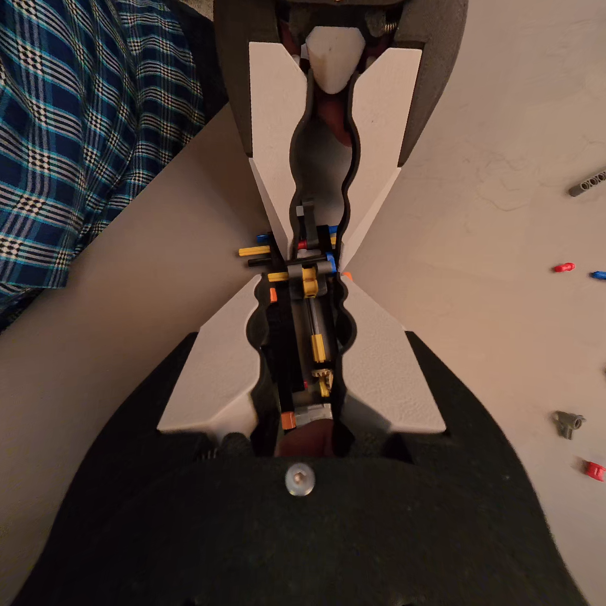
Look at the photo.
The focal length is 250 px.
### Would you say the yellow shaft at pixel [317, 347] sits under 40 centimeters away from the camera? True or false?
True

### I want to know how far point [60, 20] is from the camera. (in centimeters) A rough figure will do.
About 11 centimeters from the camera.

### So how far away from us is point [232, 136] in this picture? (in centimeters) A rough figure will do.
I'd estimate 19 centimeters.

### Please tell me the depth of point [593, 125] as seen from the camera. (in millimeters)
Around 203 millimeters.

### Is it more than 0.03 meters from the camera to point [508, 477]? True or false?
True

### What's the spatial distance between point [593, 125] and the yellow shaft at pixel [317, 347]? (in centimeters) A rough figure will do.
Approximately 28 centimeters.

